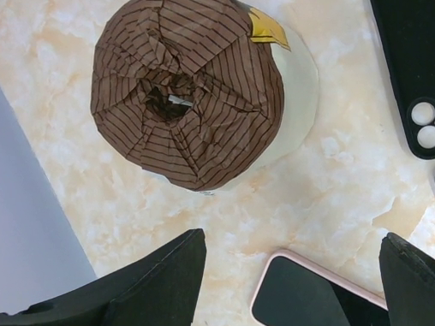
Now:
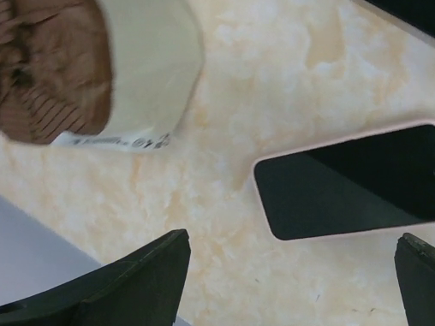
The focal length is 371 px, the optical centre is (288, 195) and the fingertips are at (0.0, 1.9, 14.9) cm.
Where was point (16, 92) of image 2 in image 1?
[144, 111]
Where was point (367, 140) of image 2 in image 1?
[376, 309]
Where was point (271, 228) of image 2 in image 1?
[254, 302]
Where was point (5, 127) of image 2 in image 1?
[107, 122]
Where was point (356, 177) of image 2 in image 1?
[349, 323]
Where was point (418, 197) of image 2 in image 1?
out of view
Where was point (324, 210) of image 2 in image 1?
[307, 324]
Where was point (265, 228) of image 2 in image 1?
[247, 296]
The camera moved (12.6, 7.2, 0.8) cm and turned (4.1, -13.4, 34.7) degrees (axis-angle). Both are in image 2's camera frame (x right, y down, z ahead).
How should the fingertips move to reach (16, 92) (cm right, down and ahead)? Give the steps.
In image 1: (144, 111)
Lens distortion: small
Without the rotation = (144, 111) rotated by (-4.1, 13.4, -34.7) degrees = (220, 207)
Shift in x = 220 - 16 = 204 px
Pixels from centre = 220 - 288 = -68 px
Depth = (focal length * move right - pixels from centre * move ahead) / shift = (371 * 12.6 - (-68) * 0.8) / 204 = (4674.6 - (-54.4)) / 204 = 4729 / 204 = 23.2 cm
Right of the camera ~ -17.3 cm
Down from the camera ~ -6.5 cm
From the fingertips = (right, down, depth) - fingertips = (-17.3, -6.5, 23.2) - (0.0, 1.9, 14.9) = (-17.3, -8.4, 8.3) cm
Between the fingers? no
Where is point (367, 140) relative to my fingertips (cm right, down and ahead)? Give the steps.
In image 1: (376, 309)
Lens distortion: small
Without the rotation = (376, 309) rotated by (-4.1, 13.4, -34.7) degrees = (539, 243)
Shift in x = 539 - 367 = 172 px
Pixels from centre = 539 - 288 = 251 px
Depth = (focal length * move right - pixels from centre * move ahead) / shift = (371 * 12.6 - 251 * 0.8) / 172 = (4674.6 - 200.8) / 172 = 4473.8 / 172 = 26.0 cm
Right of the camera = (x - centre x) * depth / focal length = (367 - 288) * 26.0 / 371 = 5.5 cm
Down from the camera = (y - centre y) * depth / focal length = (140 - 195) * 26.0 / 371 = -3.9 cm
From the fingertips = (right, down, depth) - fingertips = (5.5, -3.9, 26.0) - (0.0, 1.9, 14.9) = (5.5, -5.8, 11.1) cm
Between the fingers? no
